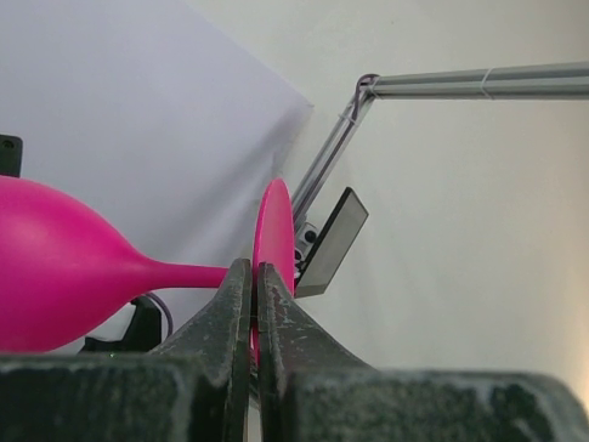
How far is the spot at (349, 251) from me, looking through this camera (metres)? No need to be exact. 1.14 metres
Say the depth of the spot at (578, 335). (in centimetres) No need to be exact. 171 centimetres
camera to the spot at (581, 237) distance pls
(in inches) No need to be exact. 62 inches
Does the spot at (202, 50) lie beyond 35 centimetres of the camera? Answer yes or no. Yes
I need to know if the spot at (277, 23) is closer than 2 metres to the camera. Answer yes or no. Yes
